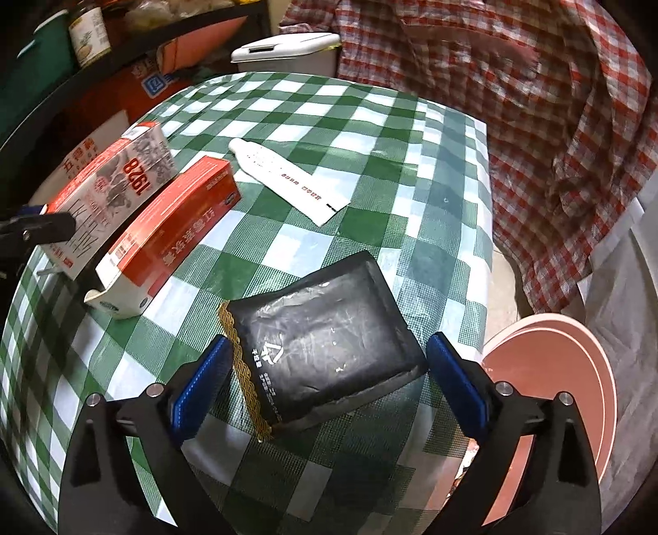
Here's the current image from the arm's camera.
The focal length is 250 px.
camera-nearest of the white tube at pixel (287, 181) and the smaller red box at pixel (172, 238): smaller red box
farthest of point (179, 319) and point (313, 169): point (313, 169)
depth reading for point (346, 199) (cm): 16
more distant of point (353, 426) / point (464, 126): point (464, 126)
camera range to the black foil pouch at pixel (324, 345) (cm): 11
